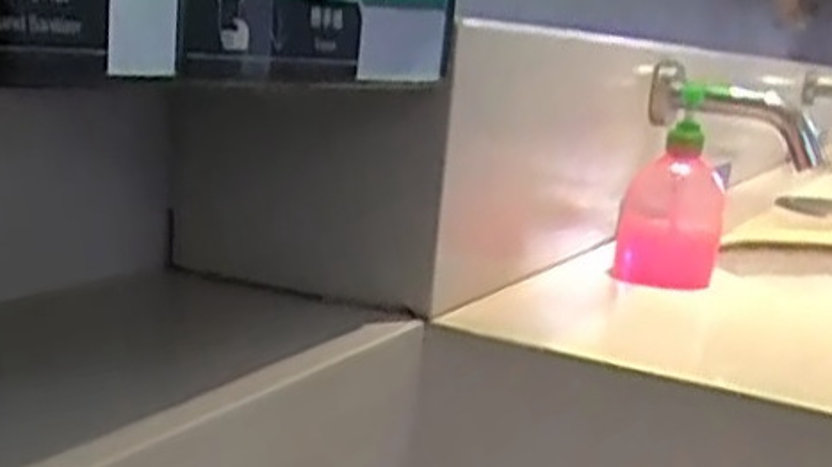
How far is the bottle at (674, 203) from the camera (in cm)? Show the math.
Endpoints: (689, 116), (661, 288)
Actual span ≈ 14.9 cm
Span in the image = √((689 - 661)² + (288 - 116)²) = 174 px
Focal length ≈ 1050 px
Distance = focal length · actual span / span in the image = 1050 · 14.9 / 174 = 89.9 cm
